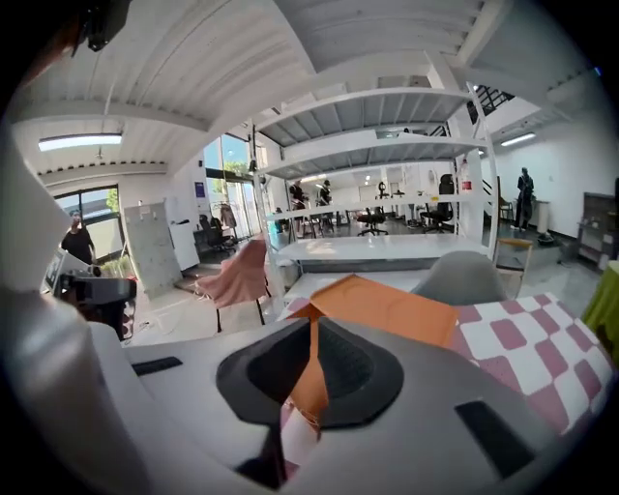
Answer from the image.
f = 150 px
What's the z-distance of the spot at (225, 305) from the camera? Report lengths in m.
1.297 m, roughly.

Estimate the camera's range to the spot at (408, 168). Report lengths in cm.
Somewhere near 432.5 cm.

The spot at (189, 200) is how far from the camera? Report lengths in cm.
Depth: 320.4 cm.

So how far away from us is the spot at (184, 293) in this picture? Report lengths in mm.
The camera is 2230 mm from the spot at (184, 293).

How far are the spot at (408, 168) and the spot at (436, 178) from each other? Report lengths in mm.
1764 mm or so.

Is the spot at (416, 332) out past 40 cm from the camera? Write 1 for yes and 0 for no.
0

